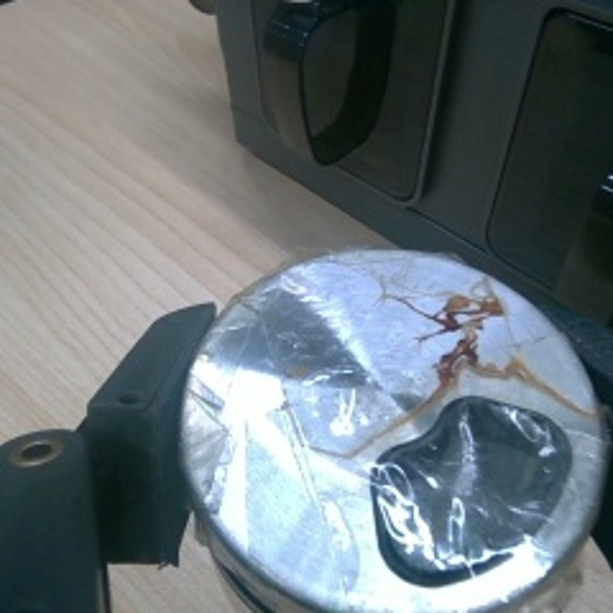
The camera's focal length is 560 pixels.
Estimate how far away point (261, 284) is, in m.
0.075
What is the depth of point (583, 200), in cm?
14.9
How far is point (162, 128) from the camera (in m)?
0.302
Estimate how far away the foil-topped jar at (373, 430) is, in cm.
6.3
